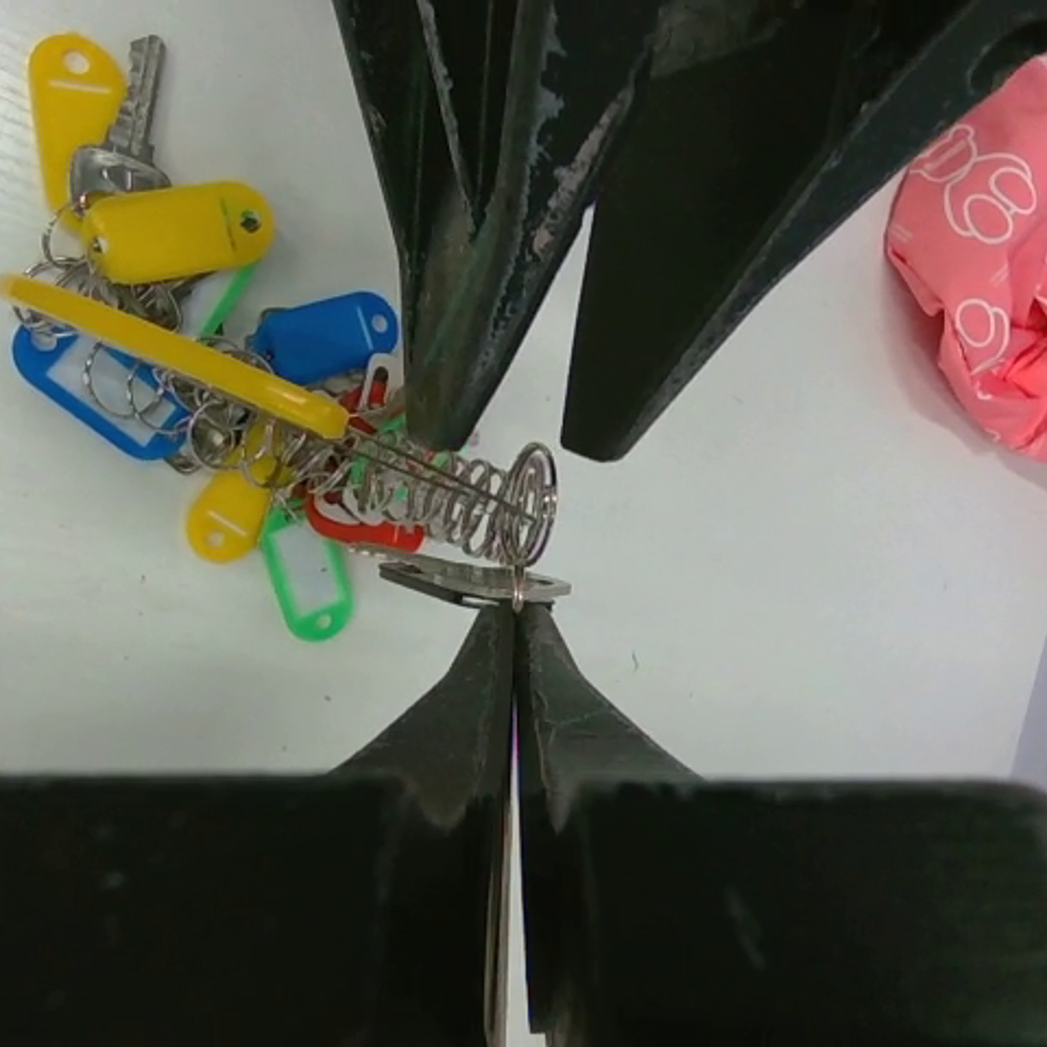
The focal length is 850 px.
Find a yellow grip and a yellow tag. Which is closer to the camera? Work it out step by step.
Yellow grip: at (289, 402), depth ≈ 14.1 cm
Yellow tag: at (186, 230), depth ≈ 22.3 cm
Compare the depths: 14.1 < 22.3
Closer: yellow grip
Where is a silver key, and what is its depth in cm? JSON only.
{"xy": [118, 164], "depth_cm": 21.8}
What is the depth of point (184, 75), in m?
0.227
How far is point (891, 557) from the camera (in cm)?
46.0
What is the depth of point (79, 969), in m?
0.030
